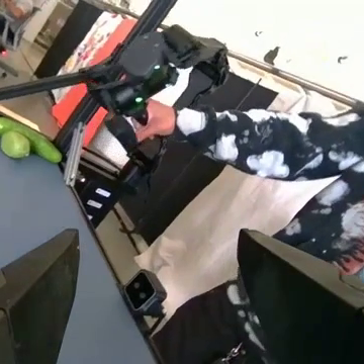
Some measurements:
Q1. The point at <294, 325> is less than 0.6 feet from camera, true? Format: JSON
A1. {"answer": true}

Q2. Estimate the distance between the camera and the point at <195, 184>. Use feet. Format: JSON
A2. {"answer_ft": 9.7}

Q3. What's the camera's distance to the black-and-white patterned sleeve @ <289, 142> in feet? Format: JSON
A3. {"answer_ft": 2.1}

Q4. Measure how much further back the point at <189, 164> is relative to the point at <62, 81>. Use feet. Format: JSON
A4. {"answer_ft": 8.0}

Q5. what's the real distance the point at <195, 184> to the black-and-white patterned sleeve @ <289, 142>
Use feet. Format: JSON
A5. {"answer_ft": 7.6}

